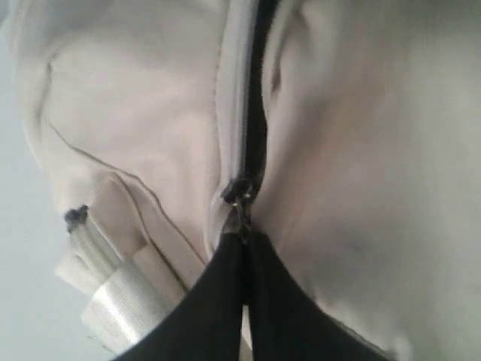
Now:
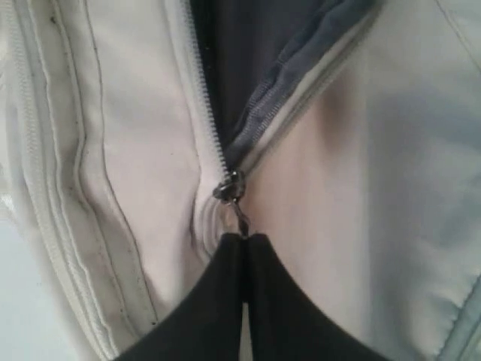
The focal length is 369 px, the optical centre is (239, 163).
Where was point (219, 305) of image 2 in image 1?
on the gripper
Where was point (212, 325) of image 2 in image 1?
on the gripper
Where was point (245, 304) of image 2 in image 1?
on the gripper
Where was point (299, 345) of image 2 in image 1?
on the gripper
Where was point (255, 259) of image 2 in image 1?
on the gripper
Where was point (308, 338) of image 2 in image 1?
on the gripper
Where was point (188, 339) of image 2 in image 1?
on the gripper
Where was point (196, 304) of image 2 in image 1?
on the gripper
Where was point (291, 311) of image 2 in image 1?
on the gripper
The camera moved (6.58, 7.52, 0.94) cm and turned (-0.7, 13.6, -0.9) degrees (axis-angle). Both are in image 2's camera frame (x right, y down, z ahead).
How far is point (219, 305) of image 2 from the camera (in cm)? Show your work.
Same point in image 1: it moves with the camera, so can't triangulate
Depth by eye: about 7.7 cm
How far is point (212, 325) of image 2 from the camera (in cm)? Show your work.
Same point in image 1: it moves with the camera, so can't triangulate
Depth by eye: about 7.0 cm
